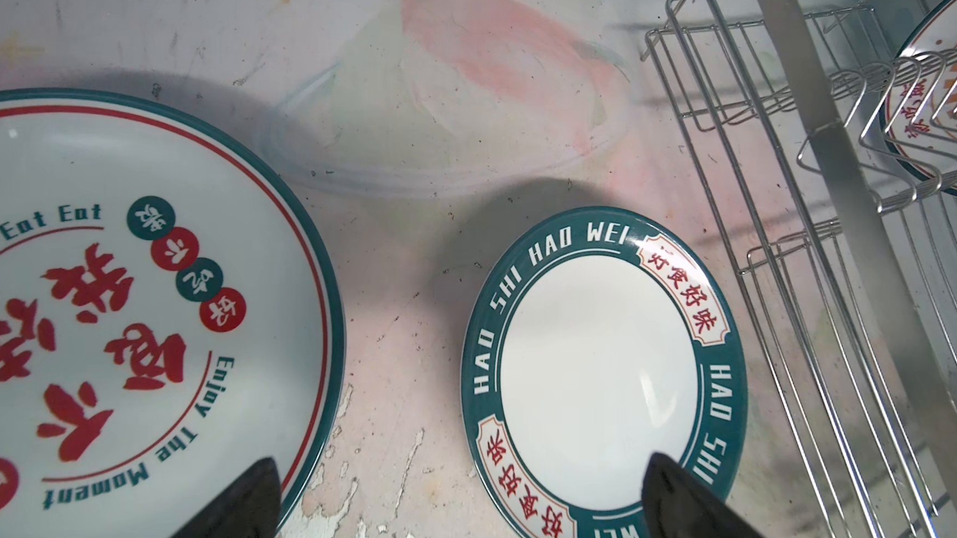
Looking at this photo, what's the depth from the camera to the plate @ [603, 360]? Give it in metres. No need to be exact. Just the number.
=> 0.24
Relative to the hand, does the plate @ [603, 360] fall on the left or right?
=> right
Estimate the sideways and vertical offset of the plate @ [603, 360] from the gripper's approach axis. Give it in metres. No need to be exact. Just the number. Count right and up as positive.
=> 0.10, -0.08
